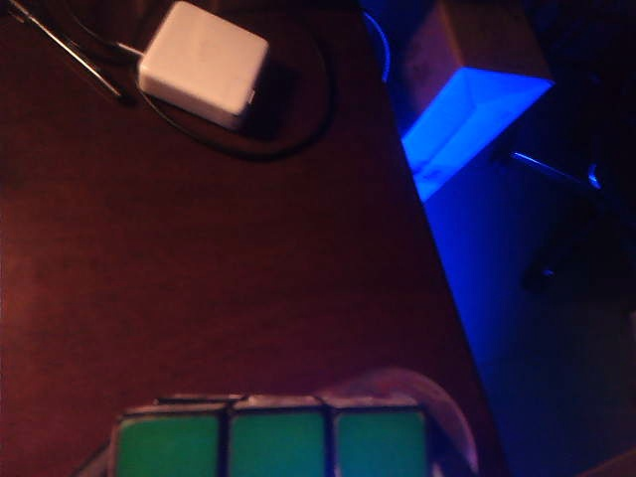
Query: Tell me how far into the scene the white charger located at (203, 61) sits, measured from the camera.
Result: About 0.333 m.
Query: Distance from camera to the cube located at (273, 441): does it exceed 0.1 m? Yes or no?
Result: No.
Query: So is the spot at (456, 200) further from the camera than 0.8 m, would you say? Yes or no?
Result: Yes.
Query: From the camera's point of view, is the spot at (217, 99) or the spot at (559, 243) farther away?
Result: The spot at (559, 243).
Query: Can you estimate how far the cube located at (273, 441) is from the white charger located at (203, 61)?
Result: About 0.311 m.
